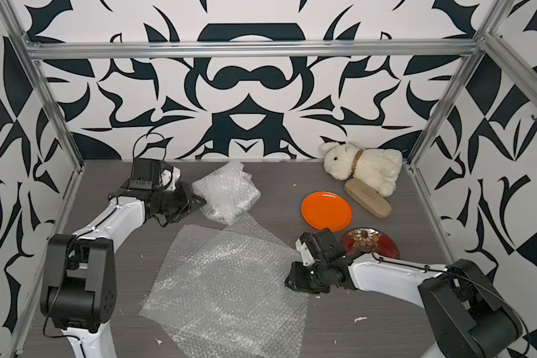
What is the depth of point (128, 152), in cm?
124.2
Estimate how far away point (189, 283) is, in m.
0.935
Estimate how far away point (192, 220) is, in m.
0.905
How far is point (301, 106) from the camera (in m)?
1.115
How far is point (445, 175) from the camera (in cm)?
111.4
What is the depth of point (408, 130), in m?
1.175
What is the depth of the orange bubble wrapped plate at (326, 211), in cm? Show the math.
Real size ≈ 15.3 cm
Opposite edges: (301, 211), (351, 211)
Size in the image = 351 - 301 = 50 px
Focal length ≈ 350 px
Depth = focal length * real size / size in the image = 350 * 15.3 / 50 = 107.1 cm
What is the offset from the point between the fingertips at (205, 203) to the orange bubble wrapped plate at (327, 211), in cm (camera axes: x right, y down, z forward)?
36.3, 2.7, 14.4
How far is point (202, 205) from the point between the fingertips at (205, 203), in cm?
2.6
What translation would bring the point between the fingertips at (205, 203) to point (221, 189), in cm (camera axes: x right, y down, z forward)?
4.4, -3.8, -1.4
